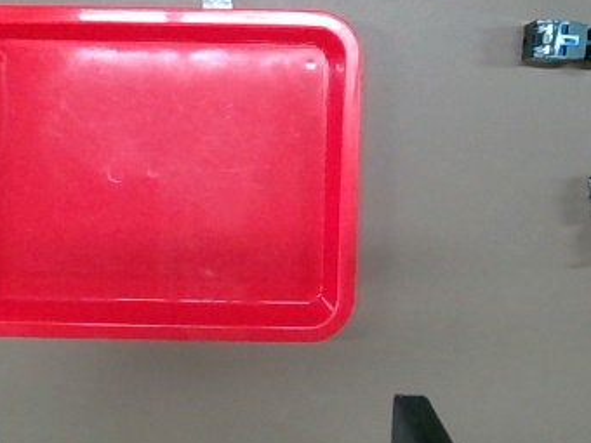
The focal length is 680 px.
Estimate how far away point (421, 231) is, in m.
0.566
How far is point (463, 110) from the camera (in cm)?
55.9
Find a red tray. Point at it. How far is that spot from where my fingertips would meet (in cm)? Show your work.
Where the fingertips would meet: pixel (195, 409), depth ~ 16.4 cm
Red tray: pixel (150, 165), depth ~ 55.9 cm
Ahead = object depth - fingertip depth = 55.9 - 16.4 = 39.5 cm
Right of the fingertips ~ -6.2 cm
Down from the fingertips ~ -5.3 cm
Total distance = sqrt(ahead**2 + right**2 + down**2) = sqrt(39.5**2 + (-6.2)**2 + (-5.3)**2) = 40.3 cm
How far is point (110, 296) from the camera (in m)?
0.566
